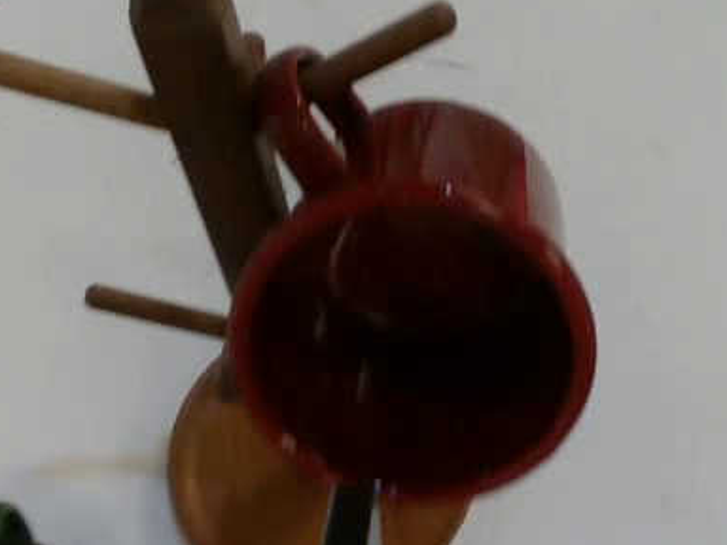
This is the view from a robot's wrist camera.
pixel column 443, row 434 z distance from camera	356 millimetres
line length the red mug located at column 415, row 341 to pixel column 443, row 434	47 millimetres
sensor-to-red mug located at column 415, row 341 distance	393 millimetres
distance from pixel column 319, row 21 to pixel column 188, row 506	327 millimetres
pixel column 496, row 127 depth	338 millimetres
direct distance pixel column 496, row 127–pixel column 360, row 413	100 millimetres
